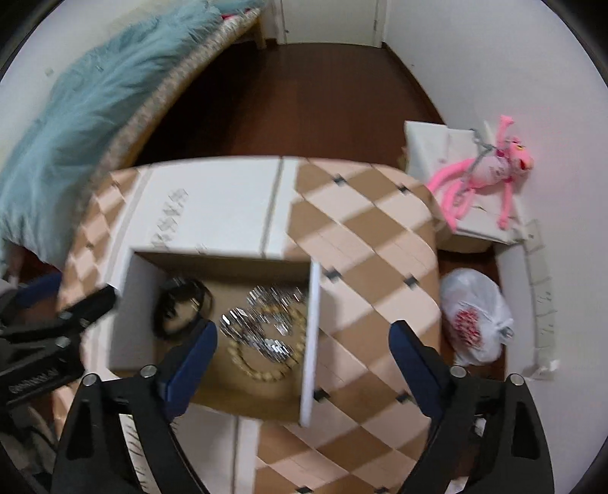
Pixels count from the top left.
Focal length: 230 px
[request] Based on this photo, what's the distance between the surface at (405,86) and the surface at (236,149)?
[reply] 116.2 centimeters
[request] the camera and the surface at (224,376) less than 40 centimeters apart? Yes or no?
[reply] Yes
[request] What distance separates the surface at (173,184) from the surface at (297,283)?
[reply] 23.9 centimeters
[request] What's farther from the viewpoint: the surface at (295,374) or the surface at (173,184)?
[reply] The surface at (173,184)
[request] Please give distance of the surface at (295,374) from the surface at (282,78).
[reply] 156.5 centimeters
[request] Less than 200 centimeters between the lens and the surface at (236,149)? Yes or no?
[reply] Yes
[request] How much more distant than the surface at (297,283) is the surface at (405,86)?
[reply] 87.8 centimeters
